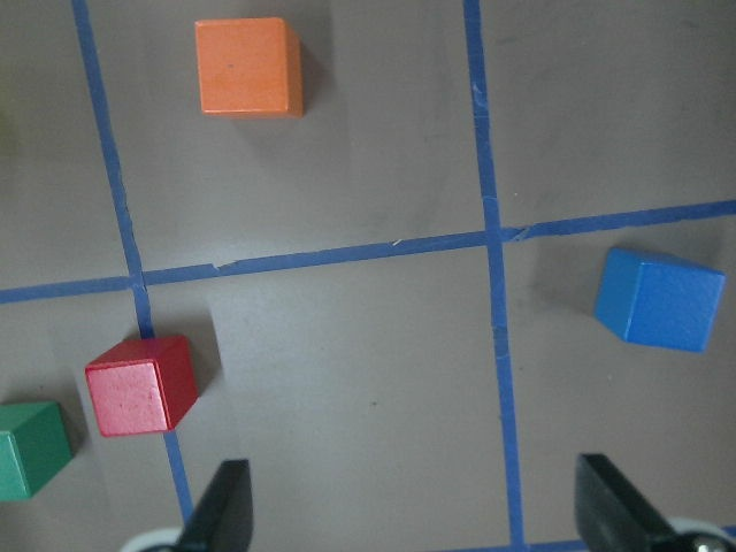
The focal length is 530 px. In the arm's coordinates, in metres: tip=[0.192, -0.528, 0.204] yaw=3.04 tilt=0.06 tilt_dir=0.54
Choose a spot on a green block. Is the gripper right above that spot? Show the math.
Green block: pixel (35, 445)
Where the gripper would land: (403, 315)
Offset right in the picture ≈ -0.253 m
Offset up in the picture ≈ -0.083 m
Picture right, in the arm's axes = (cos(yaw), sin(yaw)) = (cos(3.04), sin(3.04)) = (-0.995, 0.101)
Picture up, in the arm's axes = (-sin(yaw), cos(yaw)) = (-0.101, -0.995)
Move = offset right * picture right + offset up * picture up = -0.253 * (-0.995, 0.101) + (-0.083) * (-0.101, -0.995) = (0.260, 0.057) m
Goal = tip + move = (0.192, -0.528) + (0.260, 0.057) = (0.452, -0.471) m
Length of the move = sqrt(0.260^2 + 0.057^2) = 0.266 m
Lined up (within 0.02 m)? 0.266 >= 0.02, so no
